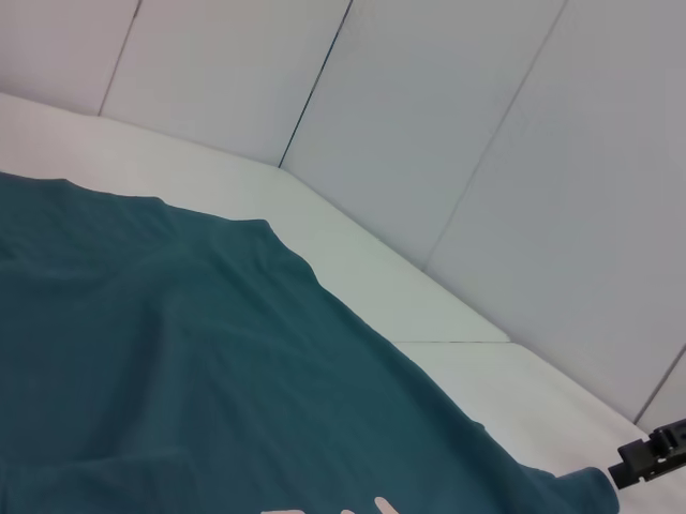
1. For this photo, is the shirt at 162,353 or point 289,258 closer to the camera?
the shirt at 162,353
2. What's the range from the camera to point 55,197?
0.624 m
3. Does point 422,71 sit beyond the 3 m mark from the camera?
no
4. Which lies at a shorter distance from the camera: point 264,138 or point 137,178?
point 137,178
